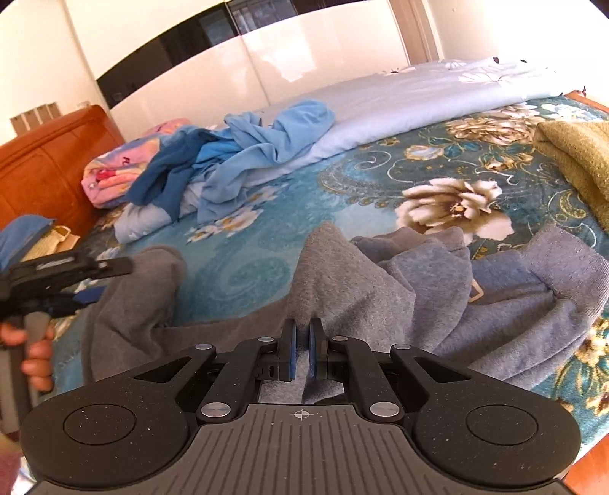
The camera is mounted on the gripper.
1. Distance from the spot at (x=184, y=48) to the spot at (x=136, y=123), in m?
The distance separating the spot at (x=136, y=123) and the spot at (x=184, y=48) is roughly 0.617 metres.
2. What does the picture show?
A gripper's black jaws face a crumpled grey garment on a bed with a teal floral cover, with blue clothes and a pink patterned bundle behind it, and a hand holding another device at the left.
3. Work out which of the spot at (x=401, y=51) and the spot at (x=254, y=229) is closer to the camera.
Checking the spot at (x=401, y=51) against the spot at (x=254, y=229), the one with less depth is the spot at (x=254, y=229).
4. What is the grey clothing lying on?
It is lying on a bed with a teal floral cover.
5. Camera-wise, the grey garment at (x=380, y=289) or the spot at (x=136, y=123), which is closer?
Between the spot at (x=136, y=123) and the grey garment at (x=380, y=289), the nearer to the camera turns out to be the grey garment at (x=380, y=289).
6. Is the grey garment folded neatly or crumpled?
The grey garment is crumpled and spread out loosely.
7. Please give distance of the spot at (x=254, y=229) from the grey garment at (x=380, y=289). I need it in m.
The spot at (x=254, y=229) and the grey garment at (x=380, y=289) sit about 0.329 metres from each other.
